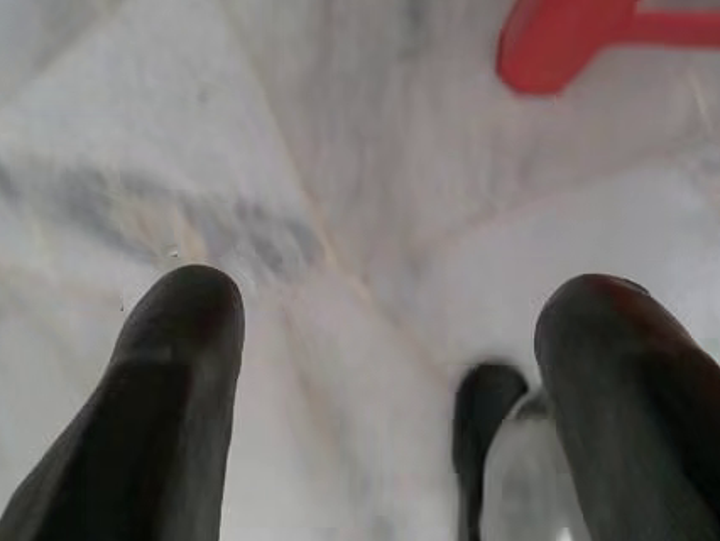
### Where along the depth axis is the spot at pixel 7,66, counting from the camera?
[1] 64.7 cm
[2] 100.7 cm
1

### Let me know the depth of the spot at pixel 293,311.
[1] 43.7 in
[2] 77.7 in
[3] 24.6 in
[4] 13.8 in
3

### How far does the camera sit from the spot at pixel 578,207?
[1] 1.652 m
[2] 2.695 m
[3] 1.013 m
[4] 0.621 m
4

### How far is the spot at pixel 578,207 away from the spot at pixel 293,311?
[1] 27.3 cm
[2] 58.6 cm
1

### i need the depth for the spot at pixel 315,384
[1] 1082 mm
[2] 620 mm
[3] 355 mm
2

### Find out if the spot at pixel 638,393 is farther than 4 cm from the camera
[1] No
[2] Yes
2

